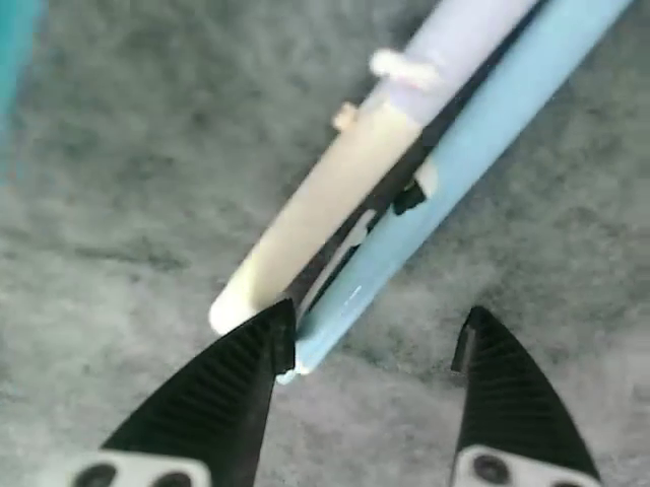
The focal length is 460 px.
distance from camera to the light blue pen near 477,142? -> Looks like 3.8in.
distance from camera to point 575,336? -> Looks like 5.0in.
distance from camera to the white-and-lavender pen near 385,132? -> Looks like 3.7in.
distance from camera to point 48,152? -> Looks like 4.1in.
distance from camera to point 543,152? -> Looks like 3.9in.
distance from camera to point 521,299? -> Looks like 4.7in.
